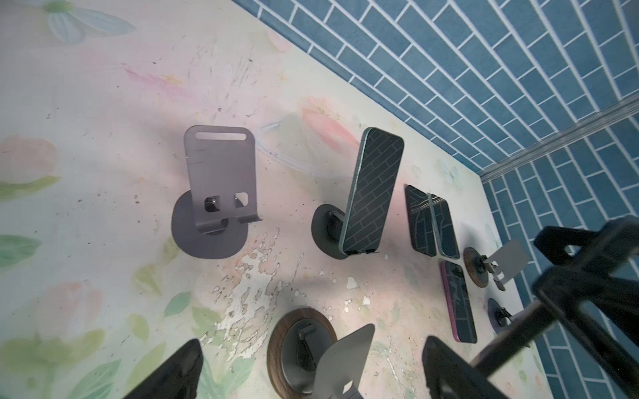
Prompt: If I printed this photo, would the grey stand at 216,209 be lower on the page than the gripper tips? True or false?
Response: False

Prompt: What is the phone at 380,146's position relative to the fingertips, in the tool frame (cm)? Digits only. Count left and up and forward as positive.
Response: [-8.7, 3.9, 21.5]

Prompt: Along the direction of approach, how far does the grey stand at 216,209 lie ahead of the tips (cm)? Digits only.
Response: 13.3

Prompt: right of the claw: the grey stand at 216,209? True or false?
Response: False

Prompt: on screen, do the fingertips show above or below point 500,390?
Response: Above

